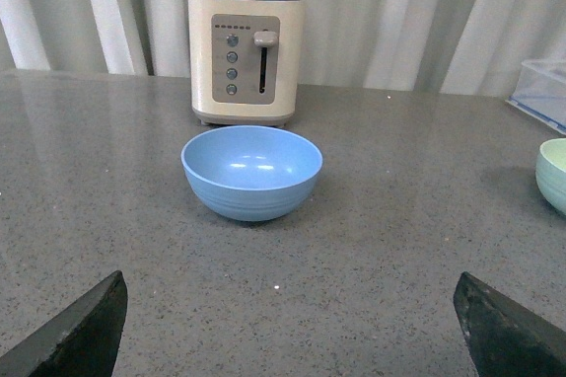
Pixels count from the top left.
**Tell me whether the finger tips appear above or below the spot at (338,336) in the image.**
above

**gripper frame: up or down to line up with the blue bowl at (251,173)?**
down

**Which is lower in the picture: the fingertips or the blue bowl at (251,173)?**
the fingertips

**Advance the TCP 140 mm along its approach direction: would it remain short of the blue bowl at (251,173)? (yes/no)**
yes

